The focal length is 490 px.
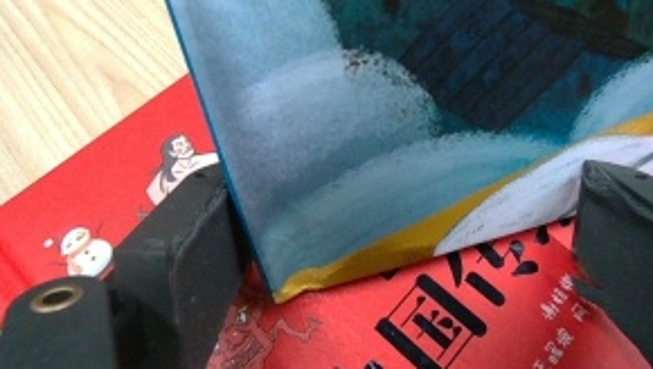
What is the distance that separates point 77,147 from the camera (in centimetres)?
16.7

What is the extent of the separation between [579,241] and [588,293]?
0.017m

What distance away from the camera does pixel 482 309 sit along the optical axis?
10.3cm

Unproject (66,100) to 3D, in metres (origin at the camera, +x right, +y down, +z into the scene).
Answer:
(-0.090, -0.030, 0.177)

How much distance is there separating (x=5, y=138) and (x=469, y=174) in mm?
157

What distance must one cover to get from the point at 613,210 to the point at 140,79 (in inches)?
6.26

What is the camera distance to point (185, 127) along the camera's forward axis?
0.129 meters

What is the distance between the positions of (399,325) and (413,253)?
0.017 meters

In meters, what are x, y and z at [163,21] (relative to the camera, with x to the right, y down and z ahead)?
(-0.064, -0.064, 0.194)

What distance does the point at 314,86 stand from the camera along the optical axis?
75 mm

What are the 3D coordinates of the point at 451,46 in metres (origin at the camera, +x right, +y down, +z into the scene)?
(0.020, -0.022, 0.075)

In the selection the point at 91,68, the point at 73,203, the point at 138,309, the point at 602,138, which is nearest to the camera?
the point at 138,309

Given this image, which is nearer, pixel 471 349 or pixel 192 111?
pixel 471 349

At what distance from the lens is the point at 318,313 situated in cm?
10.3

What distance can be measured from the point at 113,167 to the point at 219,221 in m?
0.060

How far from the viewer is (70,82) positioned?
0.594 feet

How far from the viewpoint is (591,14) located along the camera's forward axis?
75mm

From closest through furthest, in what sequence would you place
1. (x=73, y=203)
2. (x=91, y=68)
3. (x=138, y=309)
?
(x=138, y=309), (x=73, y=203), (x=91, y=68)

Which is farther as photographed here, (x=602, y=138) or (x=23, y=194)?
(x=23, y=194)

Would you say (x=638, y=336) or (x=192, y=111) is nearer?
(x=638, y=336)

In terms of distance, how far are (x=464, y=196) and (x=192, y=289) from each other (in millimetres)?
50

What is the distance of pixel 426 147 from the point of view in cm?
8.3

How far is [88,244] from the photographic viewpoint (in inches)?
4.35
